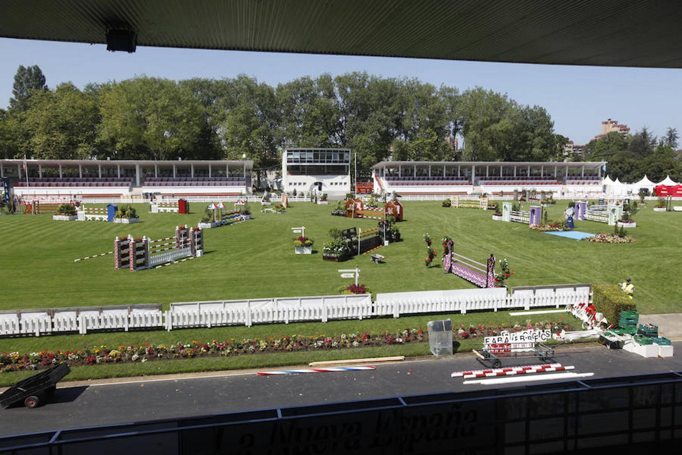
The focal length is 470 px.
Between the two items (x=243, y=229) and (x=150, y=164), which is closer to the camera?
(x=243, y=229)

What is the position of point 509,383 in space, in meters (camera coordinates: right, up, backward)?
(4.29, -3.97, -11.99)

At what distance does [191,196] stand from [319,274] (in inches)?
1809

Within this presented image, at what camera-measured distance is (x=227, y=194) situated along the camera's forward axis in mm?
69000

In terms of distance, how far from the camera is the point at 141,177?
7288cm

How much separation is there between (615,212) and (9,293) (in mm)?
40271

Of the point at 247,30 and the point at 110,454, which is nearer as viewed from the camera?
the point at 110,454

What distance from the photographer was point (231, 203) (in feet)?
188

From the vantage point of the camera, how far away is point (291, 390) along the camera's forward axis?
38.3 ft

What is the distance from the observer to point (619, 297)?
15.5 metres

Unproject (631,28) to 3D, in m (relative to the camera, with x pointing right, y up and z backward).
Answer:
(6.57, 4.51, -10.64)

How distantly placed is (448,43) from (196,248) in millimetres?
19774

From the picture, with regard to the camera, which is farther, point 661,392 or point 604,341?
point 604,341

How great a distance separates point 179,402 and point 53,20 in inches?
338

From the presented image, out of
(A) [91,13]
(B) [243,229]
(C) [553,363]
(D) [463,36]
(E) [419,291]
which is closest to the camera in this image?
(A) [91,13]

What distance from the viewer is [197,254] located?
2717 centimetres

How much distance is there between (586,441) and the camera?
6.01m

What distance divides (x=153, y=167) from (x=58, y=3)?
72371mm

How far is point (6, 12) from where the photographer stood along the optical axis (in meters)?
8.91

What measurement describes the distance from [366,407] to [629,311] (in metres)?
13.0

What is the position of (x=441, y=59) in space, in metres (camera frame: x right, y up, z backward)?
(2.78, 4.66, -13.06)

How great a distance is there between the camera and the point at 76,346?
14492mm

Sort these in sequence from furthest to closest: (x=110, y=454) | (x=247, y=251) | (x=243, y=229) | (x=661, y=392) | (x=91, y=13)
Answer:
(x=243, y=229) > (x=247, y=251) > (x=91, y=13) > (x=661, y=392) > (x=110, y=454)
